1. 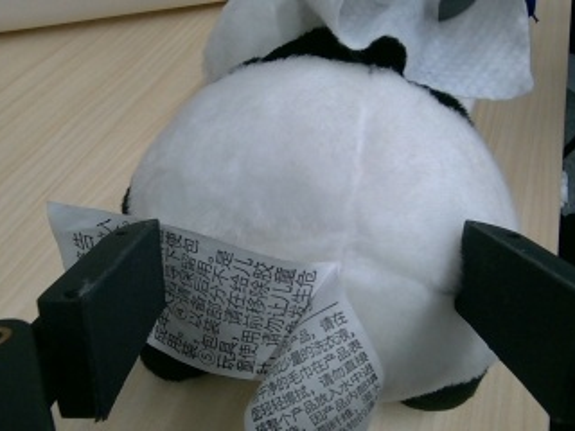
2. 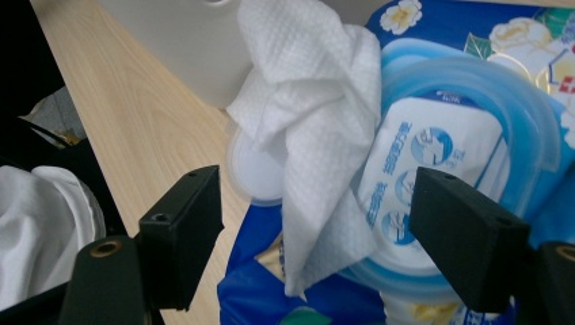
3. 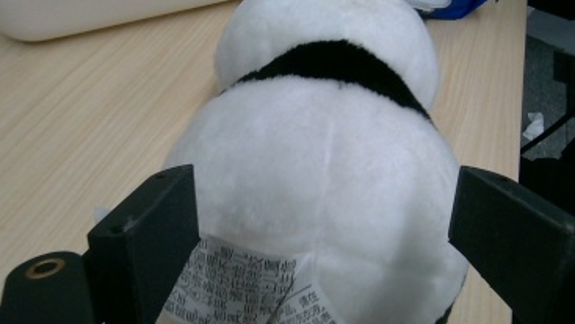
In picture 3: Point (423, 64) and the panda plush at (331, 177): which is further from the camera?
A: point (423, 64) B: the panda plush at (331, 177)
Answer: A
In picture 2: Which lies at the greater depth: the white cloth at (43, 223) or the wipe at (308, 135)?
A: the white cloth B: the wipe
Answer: A
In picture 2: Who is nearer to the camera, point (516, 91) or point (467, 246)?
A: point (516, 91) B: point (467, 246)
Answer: B
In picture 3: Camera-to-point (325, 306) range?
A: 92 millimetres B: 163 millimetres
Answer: A
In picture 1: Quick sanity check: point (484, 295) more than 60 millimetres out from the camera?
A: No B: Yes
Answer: B
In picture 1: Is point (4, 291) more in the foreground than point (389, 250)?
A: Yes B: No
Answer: B
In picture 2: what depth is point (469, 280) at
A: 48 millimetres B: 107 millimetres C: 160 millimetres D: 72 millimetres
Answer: D
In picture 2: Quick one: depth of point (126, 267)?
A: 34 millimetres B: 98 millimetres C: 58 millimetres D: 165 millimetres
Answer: C
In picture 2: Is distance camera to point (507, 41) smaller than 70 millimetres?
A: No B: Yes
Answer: A
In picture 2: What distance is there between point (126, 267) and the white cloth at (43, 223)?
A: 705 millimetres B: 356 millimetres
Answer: B
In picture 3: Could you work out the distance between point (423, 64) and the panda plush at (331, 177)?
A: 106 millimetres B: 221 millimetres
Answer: A
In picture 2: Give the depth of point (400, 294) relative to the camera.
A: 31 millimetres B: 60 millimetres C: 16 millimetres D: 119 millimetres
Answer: D
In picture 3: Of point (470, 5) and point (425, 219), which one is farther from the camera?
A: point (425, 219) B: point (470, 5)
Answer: B
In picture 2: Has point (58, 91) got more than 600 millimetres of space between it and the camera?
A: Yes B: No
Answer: A
